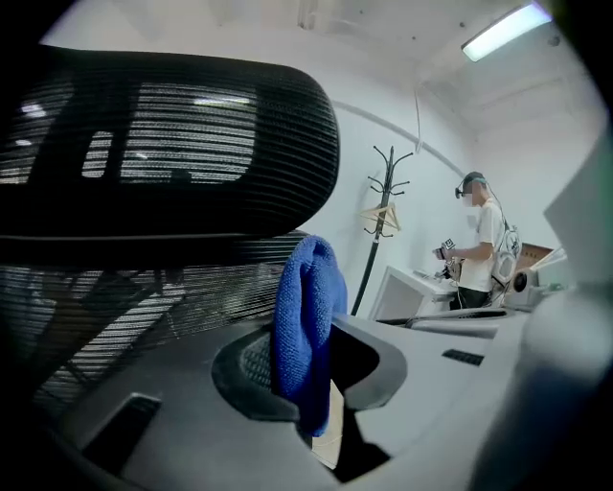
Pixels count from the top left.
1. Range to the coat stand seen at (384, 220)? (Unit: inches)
39.3 in, roughly.
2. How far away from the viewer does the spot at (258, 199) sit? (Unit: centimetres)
About 7.4 cm from the camera.
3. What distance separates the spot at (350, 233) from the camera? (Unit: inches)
About 48.1 in.
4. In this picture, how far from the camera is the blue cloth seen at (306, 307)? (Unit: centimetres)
Approximately 7.9 cm.
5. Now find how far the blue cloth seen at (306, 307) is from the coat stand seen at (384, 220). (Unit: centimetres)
111.6 cm or so.
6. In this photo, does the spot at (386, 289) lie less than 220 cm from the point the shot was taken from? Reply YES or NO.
YES
